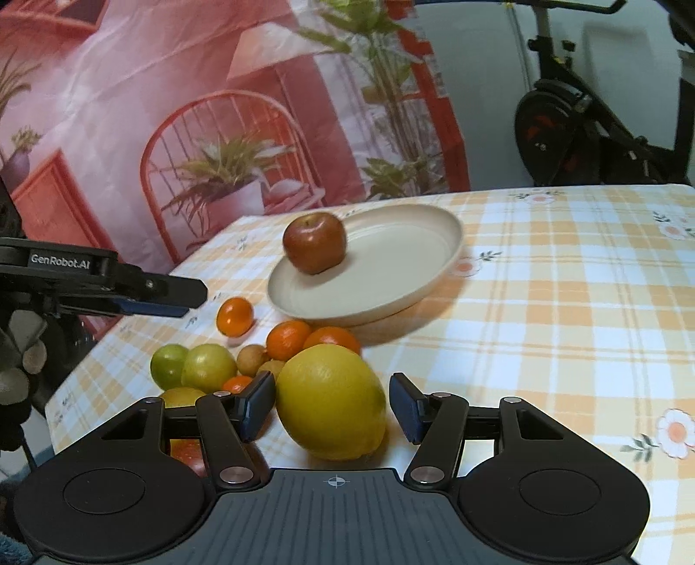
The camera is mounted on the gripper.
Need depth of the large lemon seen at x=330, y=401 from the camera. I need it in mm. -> I'd estimate 119 mm.
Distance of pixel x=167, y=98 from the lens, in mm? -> Its depth is about 554 mm.
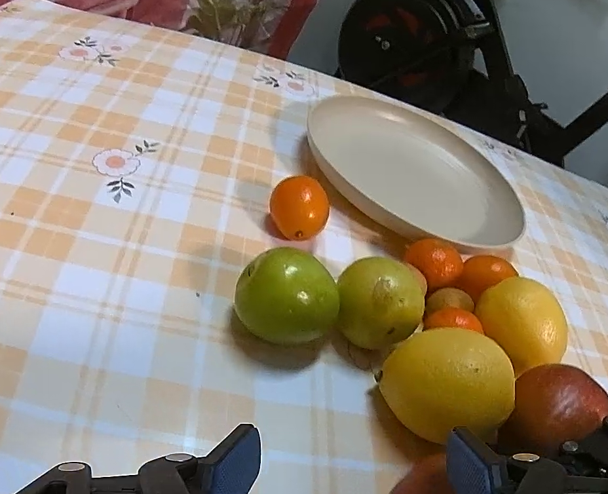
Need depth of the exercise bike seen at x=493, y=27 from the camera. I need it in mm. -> I'd estimate 1205 mm.
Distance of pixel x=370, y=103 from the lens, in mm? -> Its depth is about 435 mm.
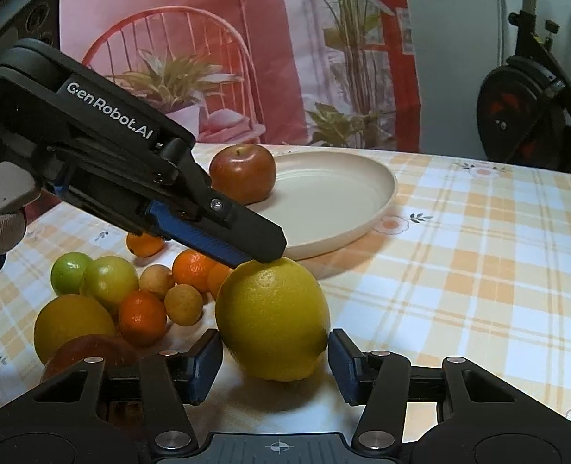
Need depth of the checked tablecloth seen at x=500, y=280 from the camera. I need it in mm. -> I'd estimate 198 mm.
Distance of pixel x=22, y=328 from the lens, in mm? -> Its depth is about 241 mm.
